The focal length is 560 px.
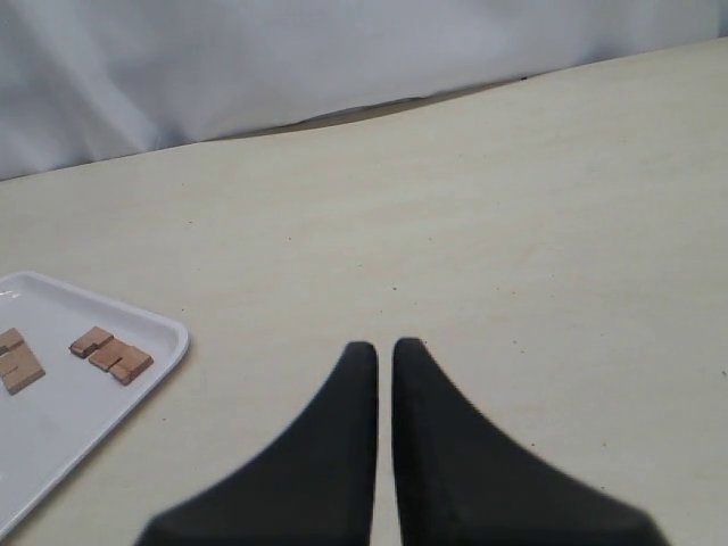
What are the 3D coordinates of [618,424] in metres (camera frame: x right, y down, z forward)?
(0.134, 0.092, 0.298)

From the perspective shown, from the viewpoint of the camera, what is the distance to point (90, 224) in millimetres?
604

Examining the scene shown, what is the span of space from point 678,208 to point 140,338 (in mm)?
423

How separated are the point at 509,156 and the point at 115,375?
39.3 centimetres

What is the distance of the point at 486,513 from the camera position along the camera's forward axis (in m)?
0.06

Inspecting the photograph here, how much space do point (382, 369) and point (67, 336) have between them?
0.877ft

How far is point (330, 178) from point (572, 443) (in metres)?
0.37

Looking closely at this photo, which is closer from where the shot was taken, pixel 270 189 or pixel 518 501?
pixel 518 501

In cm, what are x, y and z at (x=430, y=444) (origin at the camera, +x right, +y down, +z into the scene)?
(0.9, 2.6, 7.5)

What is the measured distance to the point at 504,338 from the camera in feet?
1.18

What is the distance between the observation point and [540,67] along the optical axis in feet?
2.17

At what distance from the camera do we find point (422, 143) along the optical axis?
60.5 cm

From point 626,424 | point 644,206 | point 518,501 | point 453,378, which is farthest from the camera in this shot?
point 644,206

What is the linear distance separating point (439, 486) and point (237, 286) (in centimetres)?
41.5

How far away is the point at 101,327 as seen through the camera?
457mm

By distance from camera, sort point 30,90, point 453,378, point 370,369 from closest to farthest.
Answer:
1. point 370,369
2. point 453,378
3. point 30,90

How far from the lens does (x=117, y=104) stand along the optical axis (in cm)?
68.3

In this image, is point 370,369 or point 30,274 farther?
point 30,274

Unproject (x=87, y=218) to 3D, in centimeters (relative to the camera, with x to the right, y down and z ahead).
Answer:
(-30.0, -3.4, 61.5)

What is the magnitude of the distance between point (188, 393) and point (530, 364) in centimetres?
22.3

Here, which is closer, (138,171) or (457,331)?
(457,331)

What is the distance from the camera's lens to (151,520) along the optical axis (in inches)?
12.07

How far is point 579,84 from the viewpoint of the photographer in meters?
0.64
